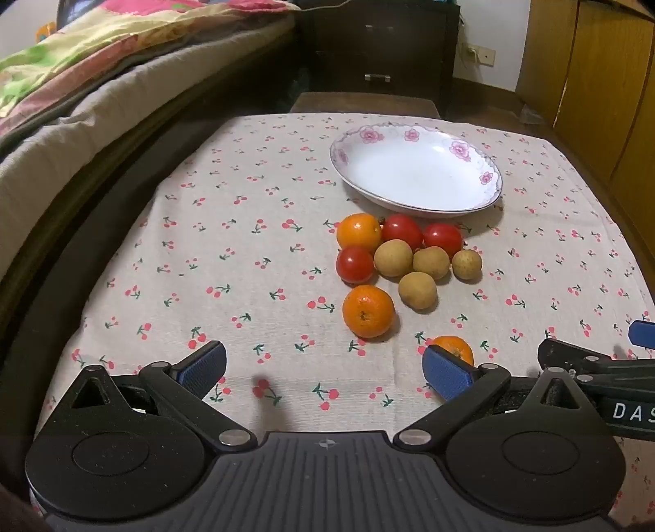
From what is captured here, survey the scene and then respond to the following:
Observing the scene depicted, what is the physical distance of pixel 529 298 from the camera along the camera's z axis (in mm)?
220

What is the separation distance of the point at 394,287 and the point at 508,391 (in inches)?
6.07

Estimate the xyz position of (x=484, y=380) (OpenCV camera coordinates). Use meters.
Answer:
(0.050, 0.033, 0.083)

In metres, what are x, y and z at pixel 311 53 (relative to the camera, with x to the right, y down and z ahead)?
(-0.053, -0.802, 0.891)

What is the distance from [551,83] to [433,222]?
1.22 m

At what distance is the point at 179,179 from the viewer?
1.070ft

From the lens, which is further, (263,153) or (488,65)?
(488,65)

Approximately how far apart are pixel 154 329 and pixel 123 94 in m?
0.25

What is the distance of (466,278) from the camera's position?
0.23 metres

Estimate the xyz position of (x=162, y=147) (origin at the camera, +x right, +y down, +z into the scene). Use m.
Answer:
(-0.204, -0.161, 0.317)

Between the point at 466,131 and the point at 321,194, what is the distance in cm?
28.9

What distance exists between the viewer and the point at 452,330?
0.679ft

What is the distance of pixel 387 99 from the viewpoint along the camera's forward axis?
532 millimetres

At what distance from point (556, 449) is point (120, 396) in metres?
0.11

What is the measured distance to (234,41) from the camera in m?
0.43

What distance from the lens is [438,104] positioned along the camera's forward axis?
0.98 m

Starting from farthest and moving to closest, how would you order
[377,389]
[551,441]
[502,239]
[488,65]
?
[488,65]
[502,239]
[377,389]
[551,441]

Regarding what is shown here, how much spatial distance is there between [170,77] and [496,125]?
4.260ft

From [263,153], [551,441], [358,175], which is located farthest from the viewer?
[263,153]

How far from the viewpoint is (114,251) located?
10.14 inches

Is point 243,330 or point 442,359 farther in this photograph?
point 243,330

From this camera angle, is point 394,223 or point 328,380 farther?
point 394,223

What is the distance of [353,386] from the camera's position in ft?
0.60
